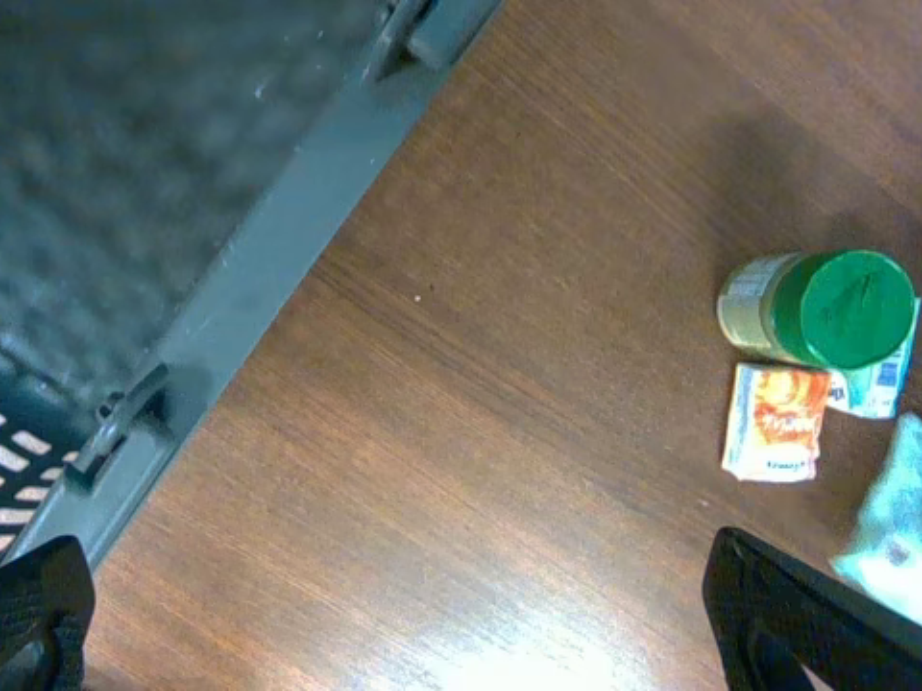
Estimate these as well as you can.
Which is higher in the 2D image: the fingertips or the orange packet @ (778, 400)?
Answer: the orange packet @ (778, 400)
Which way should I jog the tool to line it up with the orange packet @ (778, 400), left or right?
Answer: right
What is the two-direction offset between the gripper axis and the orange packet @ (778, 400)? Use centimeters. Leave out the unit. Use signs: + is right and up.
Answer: [24.3, -13.6]
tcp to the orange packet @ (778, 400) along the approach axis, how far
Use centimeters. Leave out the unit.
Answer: 27.5
